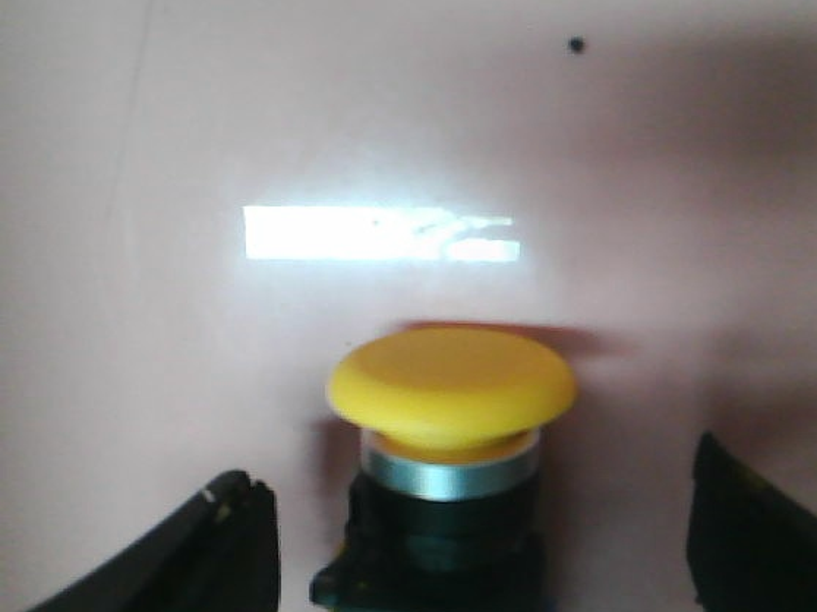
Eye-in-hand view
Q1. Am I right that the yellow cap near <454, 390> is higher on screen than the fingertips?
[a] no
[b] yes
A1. b

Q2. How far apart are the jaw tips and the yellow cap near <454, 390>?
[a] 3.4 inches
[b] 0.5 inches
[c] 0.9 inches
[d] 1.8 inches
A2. c

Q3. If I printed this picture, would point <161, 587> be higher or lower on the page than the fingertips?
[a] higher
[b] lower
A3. b

